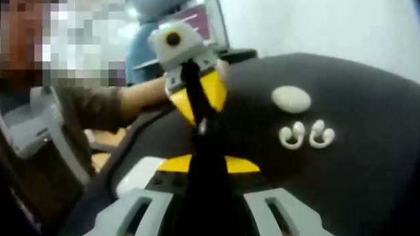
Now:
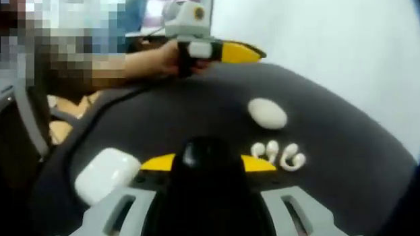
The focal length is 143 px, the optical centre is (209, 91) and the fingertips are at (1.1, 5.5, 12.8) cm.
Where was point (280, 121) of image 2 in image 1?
[305, 103]
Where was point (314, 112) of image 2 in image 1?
[338, 87]
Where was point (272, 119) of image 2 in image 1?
[296, 103]
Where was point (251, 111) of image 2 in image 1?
[275, 100]
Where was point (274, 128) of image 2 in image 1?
[300, 111]
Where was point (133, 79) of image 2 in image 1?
[160, 101]
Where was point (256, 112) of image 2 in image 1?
[280, 100]
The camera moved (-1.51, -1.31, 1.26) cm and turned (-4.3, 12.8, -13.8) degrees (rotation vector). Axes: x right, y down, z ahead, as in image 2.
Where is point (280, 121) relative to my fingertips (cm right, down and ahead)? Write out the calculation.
In image 1: (305, 103)
Lens distortion: too large to triangulate
Depth ≈ 16.3 cm
Right of the camera ≈ 9.1 cm
Down from the camera ≈ 3.9 cm
From the fingertips = (right, down, depth) − fingertips = (9.1, 3.9, 16.3) − (1.1, 5.5, 12.8) = (8.0, -1.6, 3.5) cm
Between the fingers? no
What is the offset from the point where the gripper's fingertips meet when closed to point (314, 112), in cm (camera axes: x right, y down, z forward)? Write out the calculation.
In image 1: (338, 87)
Lens distortion: too large to triangulate
Depth ≈ 23.2 cm
Right of the camera ≈ 21.6 cm
Down from the camera ≈ 4.5 cm
From the fingertips = (right, down, depth) − fingertips = (21.6, 4.5, 23.2) − (1.1, 5.5, 12.8) = (20.5, -1.0, 10.4) cm
Between the fingers? no
